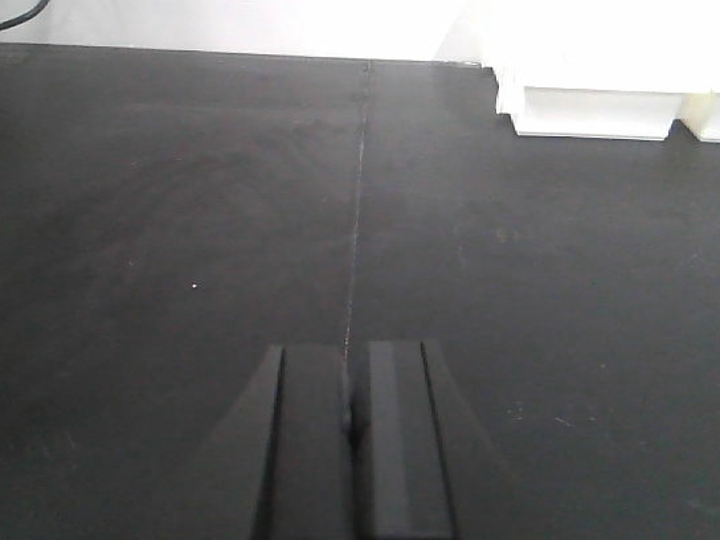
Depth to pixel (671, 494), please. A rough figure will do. About 29 cm
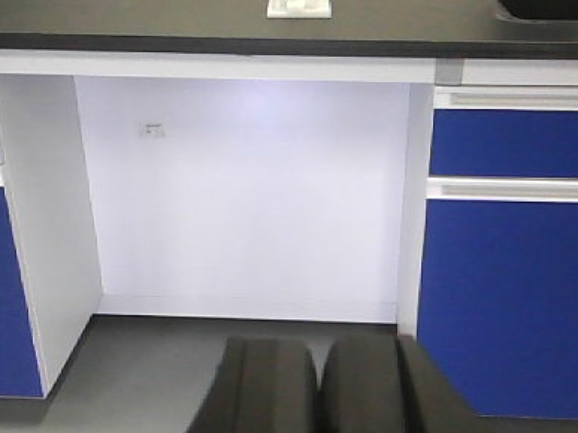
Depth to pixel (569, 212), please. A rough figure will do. About 111 cm
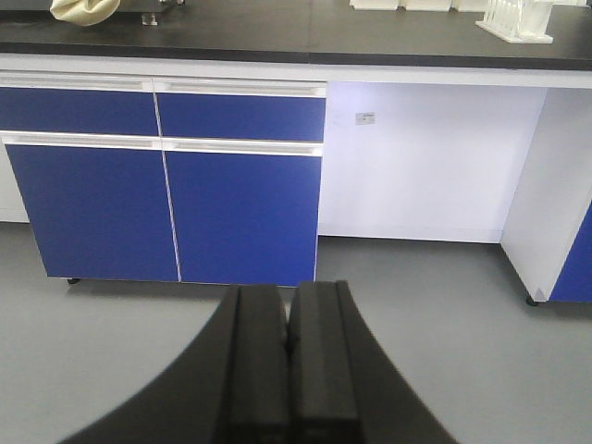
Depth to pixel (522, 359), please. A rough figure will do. About 121 cm
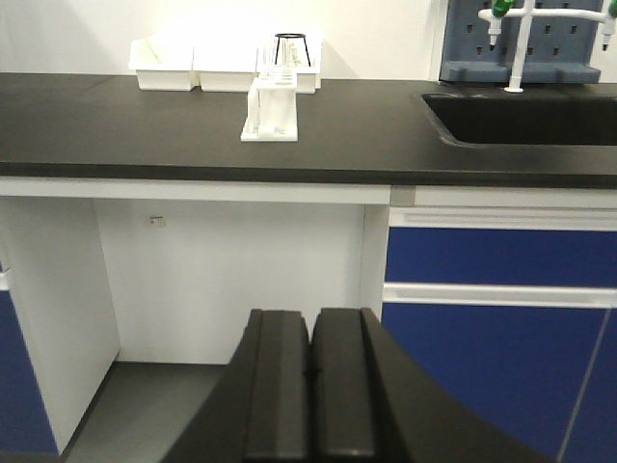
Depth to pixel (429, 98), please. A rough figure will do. About 119 cm
